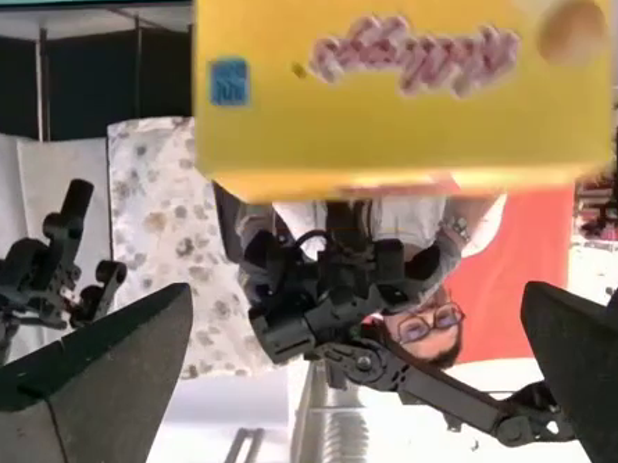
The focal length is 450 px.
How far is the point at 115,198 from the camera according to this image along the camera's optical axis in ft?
6.512

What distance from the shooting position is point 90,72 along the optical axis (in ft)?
6.732

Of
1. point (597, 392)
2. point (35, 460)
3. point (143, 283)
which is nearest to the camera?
point (35, 460)

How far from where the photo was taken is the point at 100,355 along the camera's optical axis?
0.234 feet

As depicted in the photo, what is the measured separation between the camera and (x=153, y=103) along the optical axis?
2.040m

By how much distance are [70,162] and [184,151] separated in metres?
0.554

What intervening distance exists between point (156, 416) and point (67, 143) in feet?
7.504

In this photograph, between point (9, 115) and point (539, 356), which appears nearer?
point (539, 356)

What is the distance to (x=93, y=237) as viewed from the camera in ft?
6.726

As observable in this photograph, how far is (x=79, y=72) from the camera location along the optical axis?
6.738 ft

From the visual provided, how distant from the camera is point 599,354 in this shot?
79 millimetres

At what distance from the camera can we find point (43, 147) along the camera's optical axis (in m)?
2.074

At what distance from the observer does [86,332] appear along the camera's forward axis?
80 millimetres

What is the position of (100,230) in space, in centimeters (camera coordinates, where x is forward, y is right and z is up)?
(204.9, -93.2, 0.3)

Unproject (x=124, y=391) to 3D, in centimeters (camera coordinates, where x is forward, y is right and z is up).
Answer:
(7.8, -3.2, -2.8)

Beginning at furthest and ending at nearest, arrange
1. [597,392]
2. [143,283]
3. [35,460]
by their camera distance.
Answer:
[143,283], [597,392], [35,460]

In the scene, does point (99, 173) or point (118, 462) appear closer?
point (118, 462)

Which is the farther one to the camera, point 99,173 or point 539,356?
point 99,173

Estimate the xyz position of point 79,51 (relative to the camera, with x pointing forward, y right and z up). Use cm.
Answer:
(204.9, -102.6, 80.7)

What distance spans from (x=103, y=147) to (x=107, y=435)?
2.213 meters

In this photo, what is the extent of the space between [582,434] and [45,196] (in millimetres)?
2344

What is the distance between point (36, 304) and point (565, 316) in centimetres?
51.8

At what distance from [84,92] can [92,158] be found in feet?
0.988
